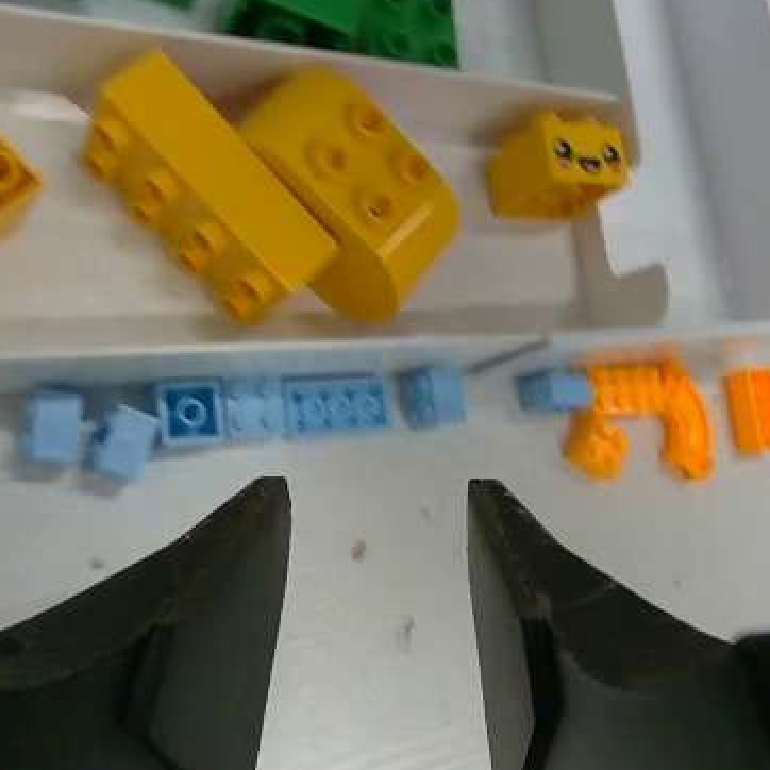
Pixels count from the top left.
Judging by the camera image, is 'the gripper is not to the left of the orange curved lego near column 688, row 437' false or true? False.
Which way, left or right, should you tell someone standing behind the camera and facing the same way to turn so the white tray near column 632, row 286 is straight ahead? Right.
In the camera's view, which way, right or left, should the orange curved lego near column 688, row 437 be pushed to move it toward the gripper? Left.
